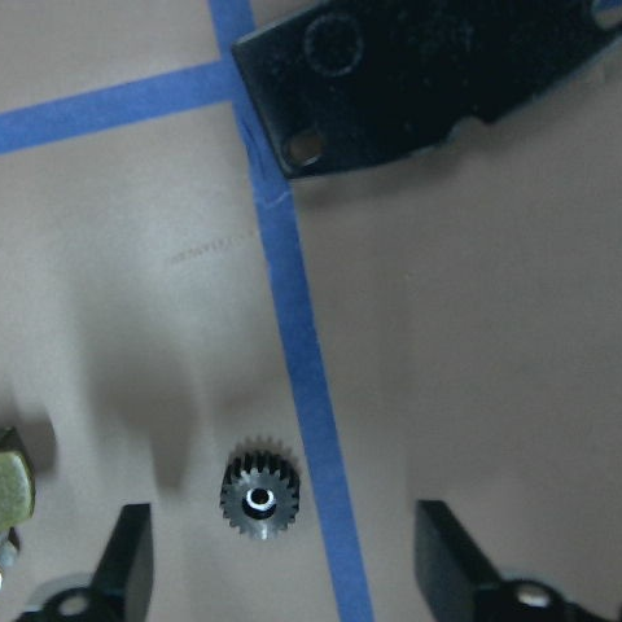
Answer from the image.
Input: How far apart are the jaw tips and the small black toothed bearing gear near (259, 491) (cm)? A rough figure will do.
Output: 1 centimetre
